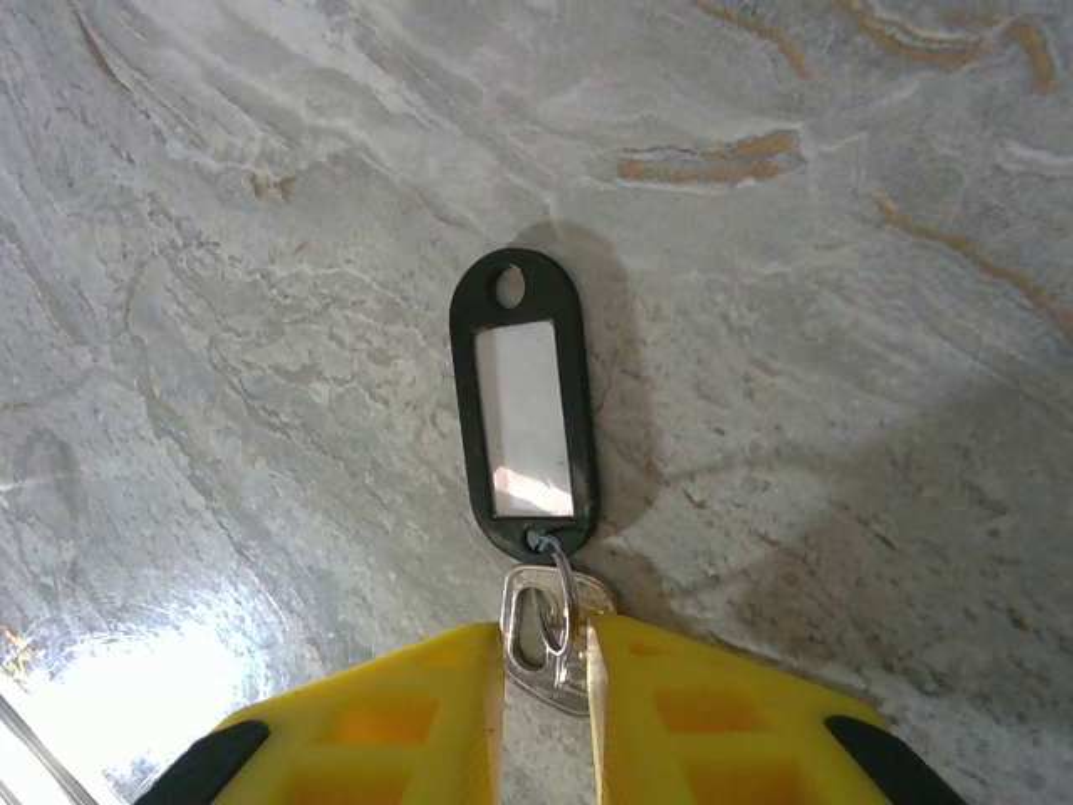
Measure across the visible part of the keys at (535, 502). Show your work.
Actual size ≈ 7.4 cm
Endpoints: (507, 248), (558, 708)
Size in pixels = sqrt((558 - 507)^2 + (708 - 248)^2) = 463 px
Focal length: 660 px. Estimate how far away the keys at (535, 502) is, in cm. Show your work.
Distance from the camera = focal length * actual size / size in pixels = 660 * 7.4 / 463 = 10.5 cm
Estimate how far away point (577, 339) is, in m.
0.096
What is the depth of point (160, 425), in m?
0.147
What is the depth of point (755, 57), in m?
0.082
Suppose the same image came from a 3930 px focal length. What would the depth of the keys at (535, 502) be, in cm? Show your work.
Distance from the camera = focal length * actual size / size in pixels = 3930 * 7.4 / 463 = 62.8 cm
